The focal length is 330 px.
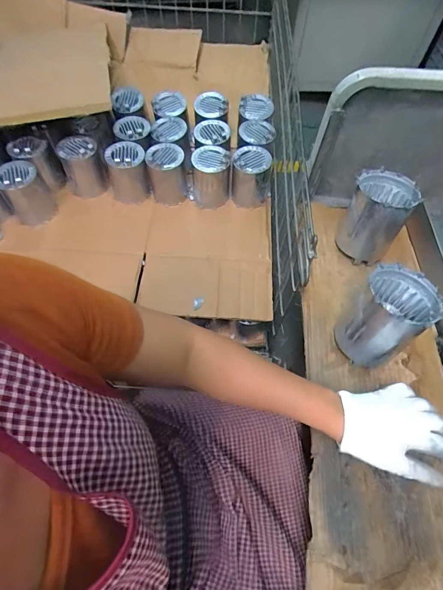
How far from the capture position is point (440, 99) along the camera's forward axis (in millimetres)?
481

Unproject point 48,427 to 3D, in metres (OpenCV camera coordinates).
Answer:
(-0.123, 0.094, 0.237)

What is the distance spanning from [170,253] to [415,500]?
60.7 cm

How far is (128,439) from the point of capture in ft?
0.983

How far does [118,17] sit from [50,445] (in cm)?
123.1

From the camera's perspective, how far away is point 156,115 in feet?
2.756

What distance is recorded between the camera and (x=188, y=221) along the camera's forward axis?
0.795m

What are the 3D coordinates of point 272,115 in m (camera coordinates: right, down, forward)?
(0.125, -0.439, 0.817)

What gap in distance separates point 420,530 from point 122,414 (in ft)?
1.245

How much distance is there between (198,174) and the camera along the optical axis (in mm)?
741

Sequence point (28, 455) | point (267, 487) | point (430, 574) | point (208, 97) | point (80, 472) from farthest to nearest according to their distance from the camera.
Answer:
point (208, 97)
point (267, 487)
point (430, 574)
point (80, 472)
point (28, 455)

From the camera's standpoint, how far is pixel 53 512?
0.234 meters

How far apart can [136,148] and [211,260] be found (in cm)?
30.8

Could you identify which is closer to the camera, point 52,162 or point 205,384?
point 205,384

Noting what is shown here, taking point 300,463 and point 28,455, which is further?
point 300,463

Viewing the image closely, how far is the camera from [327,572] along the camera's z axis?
0.369m

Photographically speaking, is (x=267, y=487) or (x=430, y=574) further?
(x=267, y=487)

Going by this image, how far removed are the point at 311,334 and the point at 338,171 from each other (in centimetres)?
31.7

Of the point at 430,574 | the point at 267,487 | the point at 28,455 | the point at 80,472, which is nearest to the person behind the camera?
the point at 28,455

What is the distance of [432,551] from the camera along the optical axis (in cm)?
38.6

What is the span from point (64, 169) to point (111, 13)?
0.597 m

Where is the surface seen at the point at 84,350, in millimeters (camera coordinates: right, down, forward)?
(-118, 48, 288)

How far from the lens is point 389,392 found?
1.418ft
